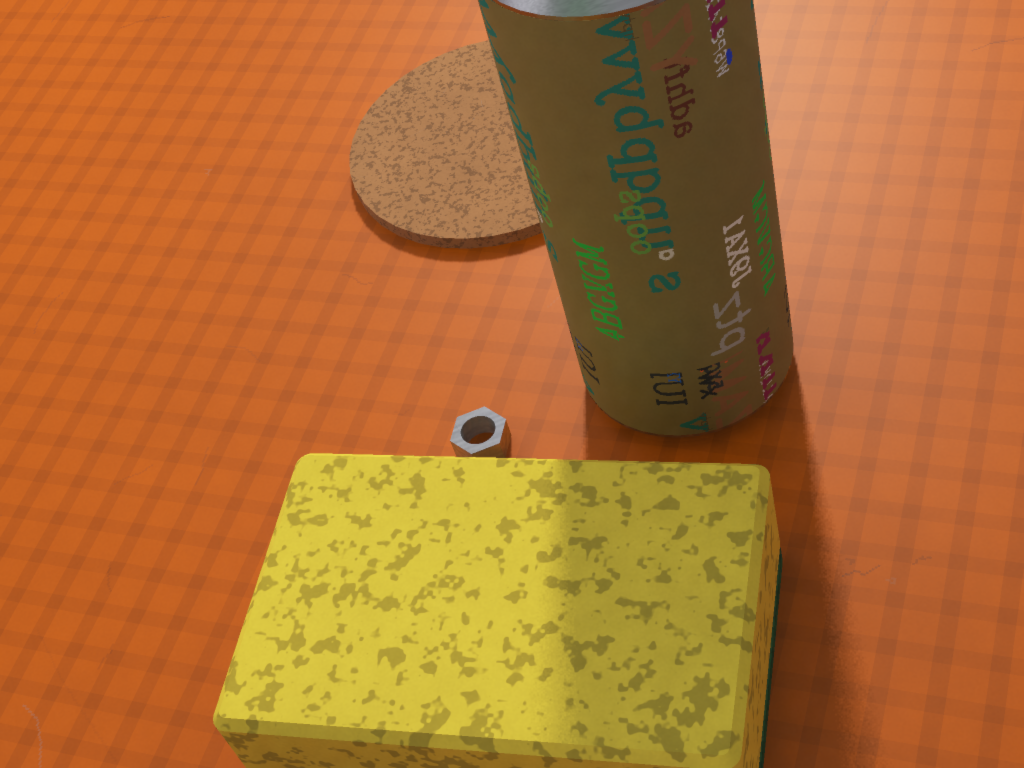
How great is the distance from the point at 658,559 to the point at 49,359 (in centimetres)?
21.0

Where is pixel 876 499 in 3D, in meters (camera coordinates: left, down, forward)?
(-0.083, 0.026, 0.363)

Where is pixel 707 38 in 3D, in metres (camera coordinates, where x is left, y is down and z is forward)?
(-0.037, -0.065, 0.297)

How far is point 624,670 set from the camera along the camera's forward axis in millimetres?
308

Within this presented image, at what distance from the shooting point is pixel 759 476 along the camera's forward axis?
1.083 feet

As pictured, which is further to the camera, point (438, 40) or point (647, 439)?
point (438, 40)

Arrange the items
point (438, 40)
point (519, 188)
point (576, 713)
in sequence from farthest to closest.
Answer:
1. point (438, 40)
2. point (519, 188)
3. point (576, 713)

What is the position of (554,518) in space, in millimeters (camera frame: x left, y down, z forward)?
(-9, 28, 334)

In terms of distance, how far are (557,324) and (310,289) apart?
0.246ft

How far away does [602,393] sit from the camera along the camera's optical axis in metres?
0.38

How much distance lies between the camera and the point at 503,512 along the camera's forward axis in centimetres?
33.8

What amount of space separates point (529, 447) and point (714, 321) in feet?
0.22

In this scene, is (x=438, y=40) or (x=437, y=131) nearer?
(x=437, y=131)

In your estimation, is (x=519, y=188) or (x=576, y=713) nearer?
(x=576, y=713)

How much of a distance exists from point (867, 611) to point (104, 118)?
0.30 m

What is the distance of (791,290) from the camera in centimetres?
40.8

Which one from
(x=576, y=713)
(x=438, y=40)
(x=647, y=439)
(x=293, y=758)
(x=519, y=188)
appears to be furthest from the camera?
(x=438, y=40)

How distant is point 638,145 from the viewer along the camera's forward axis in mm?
309

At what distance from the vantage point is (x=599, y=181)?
31.9 cm

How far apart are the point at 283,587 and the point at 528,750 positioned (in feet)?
0.22

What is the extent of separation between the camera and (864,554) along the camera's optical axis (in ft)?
1.16

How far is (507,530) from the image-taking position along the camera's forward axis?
33.5 cm

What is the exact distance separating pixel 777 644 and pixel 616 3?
0.14m
